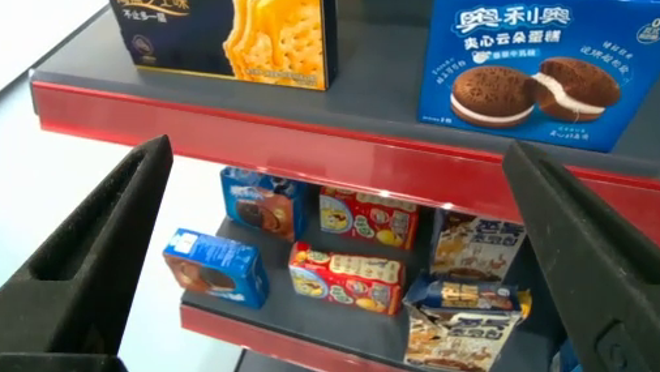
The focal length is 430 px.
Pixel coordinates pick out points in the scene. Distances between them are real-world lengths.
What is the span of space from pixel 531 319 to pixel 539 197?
586 millimetres

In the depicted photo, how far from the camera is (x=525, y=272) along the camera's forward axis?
66.1 centimetres

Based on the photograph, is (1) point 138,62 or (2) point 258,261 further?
(2) point 258,261

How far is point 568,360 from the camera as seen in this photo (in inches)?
20.62

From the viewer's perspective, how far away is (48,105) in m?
0.341

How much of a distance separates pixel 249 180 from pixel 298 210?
9.0 cm

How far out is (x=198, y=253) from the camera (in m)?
0.592

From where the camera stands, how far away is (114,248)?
0.289ft

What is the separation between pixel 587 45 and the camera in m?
0.230

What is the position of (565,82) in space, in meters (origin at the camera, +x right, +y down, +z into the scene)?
(0.134, -0.059, 0.249)

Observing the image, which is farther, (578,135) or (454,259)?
(454,259)

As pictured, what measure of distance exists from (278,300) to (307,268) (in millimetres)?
88

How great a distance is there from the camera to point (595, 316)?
0.299 ft

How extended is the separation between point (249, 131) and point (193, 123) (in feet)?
0.152

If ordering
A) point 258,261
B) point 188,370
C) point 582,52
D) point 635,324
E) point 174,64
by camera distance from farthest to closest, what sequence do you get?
point 188,370
point 258,261
point 174,64
point 582,52
point 635,324

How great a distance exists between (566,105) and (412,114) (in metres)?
0.091

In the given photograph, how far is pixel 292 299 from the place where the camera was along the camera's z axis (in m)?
0.635

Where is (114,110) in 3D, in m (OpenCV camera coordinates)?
(-0.172, -0.060, 0.328)

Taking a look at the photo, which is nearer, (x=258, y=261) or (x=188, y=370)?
(x=258, y=261)

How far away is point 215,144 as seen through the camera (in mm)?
320

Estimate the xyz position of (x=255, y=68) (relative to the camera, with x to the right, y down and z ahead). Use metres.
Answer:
(-0.056, -0.087, 0.312)

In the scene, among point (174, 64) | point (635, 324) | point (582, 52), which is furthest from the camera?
point (174, 64)

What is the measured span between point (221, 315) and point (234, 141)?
0.400 meters
